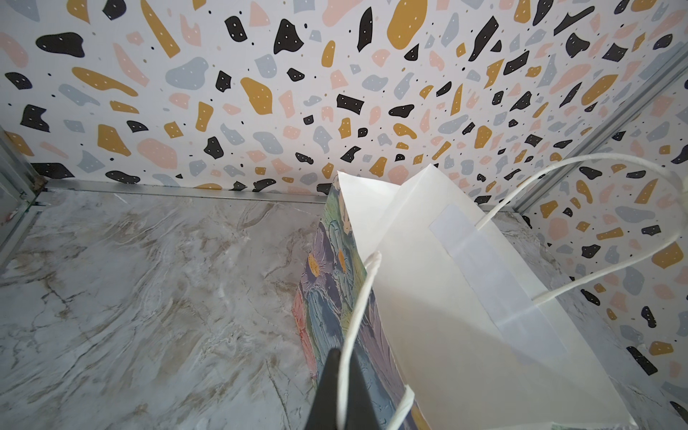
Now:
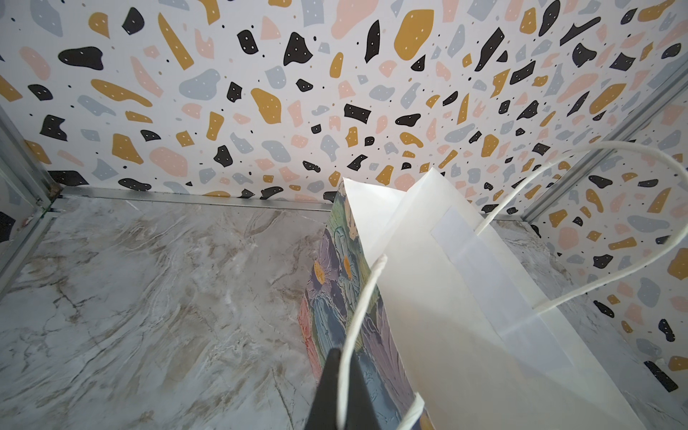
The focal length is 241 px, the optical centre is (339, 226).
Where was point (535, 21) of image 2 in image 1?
[530, 10]
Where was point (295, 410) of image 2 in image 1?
[289, 400]
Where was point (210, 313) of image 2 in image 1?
[203, 306]
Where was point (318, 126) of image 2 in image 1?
[311, 117]
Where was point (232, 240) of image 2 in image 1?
[224, 233]
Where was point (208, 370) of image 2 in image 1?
[201, 363]
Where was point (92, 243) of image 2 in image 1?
[80, 238]
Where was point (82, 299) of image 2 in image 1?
[71, 294]
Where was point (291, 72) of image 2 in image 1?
[282, 61]
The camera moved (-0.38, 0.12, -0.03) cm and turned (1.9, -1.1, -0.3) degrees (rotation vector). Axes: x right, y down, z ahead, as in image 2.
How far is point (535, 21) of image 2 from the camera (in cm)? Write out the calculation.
Match in image 1: (530, 10)
Lens distortion: small, but non-square pixels can throw off triangulation
Depth: about 40.1 cm
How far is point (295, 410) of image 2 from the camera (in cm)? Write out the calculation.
Match in image 1: (289, 400)
Lens distortion: small, but non-square pixels can throw off triangulation
Depth: about 31.3 cm
